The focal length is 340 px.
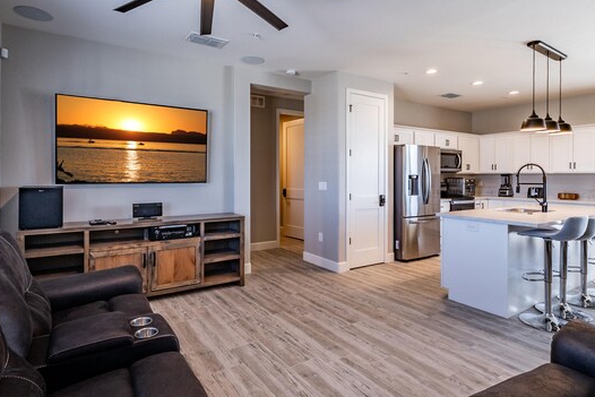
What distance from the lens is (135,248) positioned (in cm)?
336

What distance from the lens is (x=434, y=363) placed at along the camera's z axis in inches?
96.9

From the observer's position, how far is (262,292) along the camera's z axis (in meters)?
3.85

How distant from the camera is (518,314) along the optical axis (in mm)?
3327

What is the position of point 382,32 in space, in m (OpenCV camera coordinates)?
(0.84, -1.66, 3.39)

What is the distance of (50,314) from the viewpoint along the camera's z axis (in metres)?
1.78

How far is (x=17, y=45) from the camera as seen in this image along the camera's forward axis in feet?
10.1

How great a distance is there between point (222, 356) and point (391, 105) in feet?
14.2

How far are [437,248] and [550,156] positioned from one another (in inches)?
109

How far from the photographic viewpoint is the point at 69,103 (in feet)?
10.7

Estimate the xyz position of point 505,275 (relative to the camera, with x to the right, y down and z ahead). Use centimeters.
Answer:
(182, 67, 318)

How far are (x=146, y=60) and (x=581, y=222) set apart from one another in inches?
176

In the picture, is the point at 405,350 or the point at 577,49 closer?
the point at 405,350

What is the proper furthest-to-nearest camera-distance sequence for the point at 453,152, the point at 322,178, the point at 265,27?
the point at 453,152 → the point at 322,178 → the point at 265,27

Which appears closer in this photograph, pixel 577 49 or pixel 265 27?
pixel 265 27

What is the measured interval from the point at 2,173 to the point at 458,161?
21.7 feet

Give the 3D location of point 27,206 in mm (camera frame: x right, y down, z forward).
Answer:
(-2370, 69, 2876)

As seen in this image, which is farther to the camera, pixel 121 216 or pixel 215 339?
pixel 121 216

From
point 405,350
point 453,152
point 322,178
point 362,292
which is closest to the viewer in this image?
point 405,350

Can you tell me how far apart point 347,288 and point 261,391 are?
208 cm

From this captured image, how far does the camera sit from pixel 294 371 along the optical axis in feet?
7.62

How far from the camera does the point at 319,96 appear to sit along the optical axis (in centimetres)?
495

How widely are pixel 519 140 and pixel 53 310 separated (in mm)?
7497
